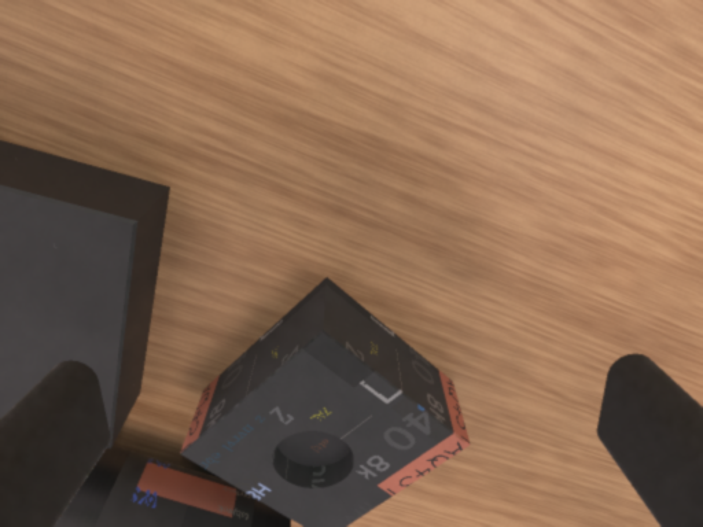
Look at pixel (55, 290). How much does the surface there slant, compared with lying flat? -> Roughly 0 degrees.
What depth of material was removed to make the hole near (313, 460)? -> Roughly 0.9 cm.
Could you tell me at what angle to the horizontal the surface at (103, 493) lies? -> Roughly 77 degrees.
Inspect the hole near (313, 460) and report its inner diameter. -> Roughly 2.6 cm.
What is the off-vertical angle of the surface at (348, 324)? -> Roughly 0 degrees.
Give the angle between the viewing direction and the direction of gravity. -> Roughly 28 degrees.
